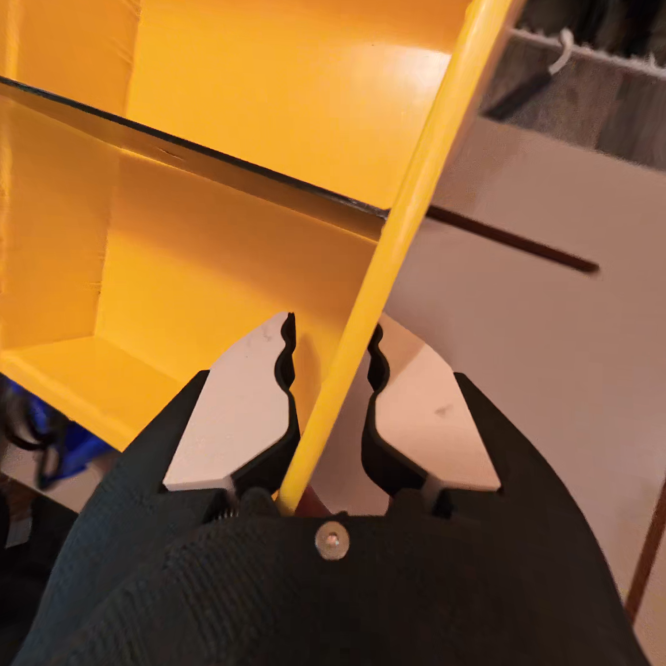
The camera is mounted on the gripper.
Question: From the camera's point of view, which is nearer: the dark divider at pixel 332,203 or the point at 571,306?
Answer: the dark divider at pixel 332,203

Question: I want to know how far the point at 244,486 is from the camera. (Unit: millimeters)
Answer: roughly 64 mm

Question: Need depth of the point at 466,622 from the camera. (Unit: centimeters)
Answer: roughly 4 cm

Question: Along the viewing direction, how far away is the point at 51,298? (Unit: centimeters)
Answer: roughly 19 cm

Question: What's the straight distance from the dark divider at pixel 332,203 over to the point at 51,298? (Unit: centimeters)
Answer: roughly 20 cm

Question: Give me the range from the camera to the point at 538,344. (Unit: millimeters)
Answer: roughly 398 mm

